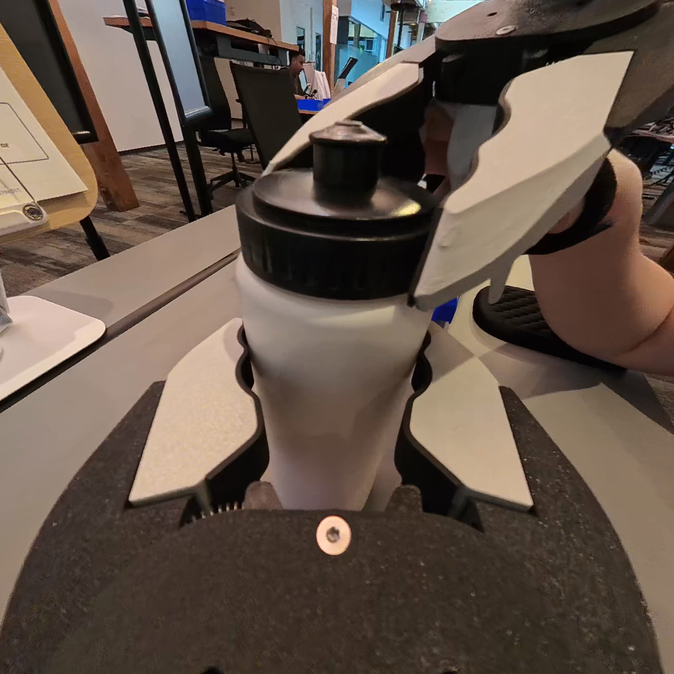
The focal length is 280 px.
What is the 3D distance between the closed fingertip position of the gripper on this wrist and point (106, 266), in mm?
473

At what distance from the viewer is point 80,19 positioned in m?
3.262

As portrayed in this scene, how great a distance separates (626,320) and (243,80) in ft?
4.393

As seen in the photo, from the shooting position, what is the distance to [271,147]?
117.0 cm

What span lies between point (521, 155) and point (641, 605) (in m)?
0.090

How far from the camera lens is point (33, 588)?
4.6 cm

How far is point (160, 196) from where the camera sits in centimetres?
288.4

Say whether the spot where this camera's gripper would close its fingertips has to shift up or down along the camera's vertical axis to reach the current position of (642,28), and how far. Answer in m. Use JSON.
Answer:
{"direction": "up", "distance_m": 0.082}

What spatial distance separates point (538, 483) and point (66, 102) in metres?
1.040

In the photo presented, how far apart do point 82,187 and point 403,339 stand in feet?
1.114

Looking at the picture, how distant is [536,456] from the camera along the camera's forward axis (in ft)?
0.223

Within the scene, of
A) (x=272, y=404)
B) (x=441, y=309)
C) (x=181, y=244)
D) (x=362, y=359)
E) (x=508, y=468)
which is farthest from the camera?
(x=181, y=244)

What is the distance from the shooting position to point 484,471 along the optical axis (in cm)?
6.4

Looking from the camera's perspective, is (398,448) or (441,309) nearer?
(398,448)

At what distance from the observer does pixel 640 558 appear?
19.5 centimetres

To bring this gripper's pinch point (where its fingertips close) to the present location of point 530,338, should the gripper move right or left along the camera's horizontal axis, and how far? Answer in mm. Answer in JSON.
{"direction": "right", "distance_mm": 239}

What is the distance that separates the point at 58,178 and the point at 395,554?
1.208 feet

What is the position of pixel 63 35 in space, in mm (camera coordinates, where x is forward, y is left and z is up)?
(1880, 1816, 2001)

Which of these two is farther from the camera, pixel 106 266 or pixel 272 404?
pixel 106 266

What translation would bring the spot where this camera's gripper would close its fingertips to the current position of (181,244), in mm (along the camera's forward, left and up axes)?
(370, 282, 161)

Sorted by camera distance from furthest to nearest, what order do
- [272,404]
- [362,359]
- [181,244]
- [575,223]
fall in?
[181,244], [575,223], [272,404], [362,359]

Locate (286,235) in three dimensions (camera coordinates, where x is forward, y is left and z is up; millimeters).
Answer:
(67, 12, 24)

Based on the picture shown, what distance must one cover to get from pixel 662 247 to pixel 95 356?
4034mm

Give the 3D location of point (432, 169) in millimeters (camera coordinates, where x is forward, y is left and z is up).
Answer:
(161, -54, 96)

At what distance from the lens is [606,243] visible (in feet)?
0.726

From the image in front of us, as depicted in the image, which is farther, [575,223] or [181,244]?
[181,244]

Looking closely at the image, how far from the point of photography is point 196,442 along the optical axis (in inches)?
2.72
